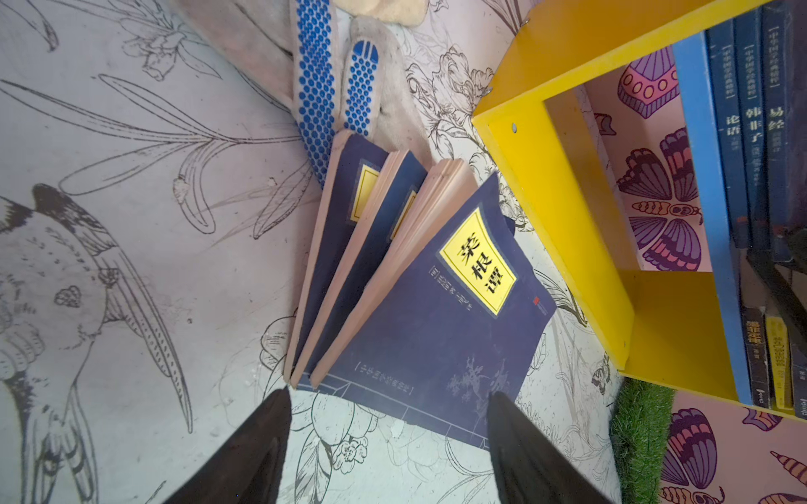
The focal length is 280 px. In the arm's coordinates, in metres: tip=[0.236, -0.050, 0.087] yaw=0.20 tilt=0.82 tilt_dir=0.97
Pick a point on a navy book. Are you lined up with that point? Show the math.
Navy book: pixel (444, 345)
Where the gripper would land if lowered vertically: (318, 367)
Offset right in the image ≈ 0.080 m
Offset up in the image ≈ -0.002 m
Image right, in the arm's axes = (cos(yaw), sin(yaw)) = (cos(0.20), sin(0.20)) = (0.980, 0.199)
Image up, in the arm's axes = (-sin(yaw), cos(yaw)) = (-0.199, 0.980)
Move = offset right × image right + offset up × image up = 0.080 × (0.980, 0.199) + (-0.002) × (-0.199, 0.980) = (0.079, 0.014) m
Target = tip + move = (0.236, -0.050) + (0.079, 0.014) = (0.315, -0.036) m
Distance to move = √(0.079² + 0.014²) = 0.080 m
Lined up (within 0.02 m)? 0.080 ≥ 0.02, so no
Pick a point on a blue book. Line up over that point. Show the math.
Blue book: pixel (721, 34)
Where the gripper would land if lowered vertically: (318, 367)
Offset right in the image ≈ 0.172 m
Offset up in the image ≈ 0.160 m
Image right, in the arm's axes = (cos(yaw), sin(yaw)) = (cos(0.20), sin(0.20)) = (0.980, 0.199)
Image up, in the arm's axes = (-sin(yaw), cos(yaw)) = (-0.199, 0.980)
Move = offset right × image right + offset up × image up = 0.172 × (0.980, 0.199) + 0.160 × (-0.199, 0.980) = (0.137, 0.191) m
Target = tip + move = (0.236, -0.050) + (0.137, 0.191) = (0.373, 0.141) m
Distance to move = √(0.137² + 0.191²) = 0.235 m
Already lined up (within 0.02 m)? 0.235 ≥ 0.02, so no
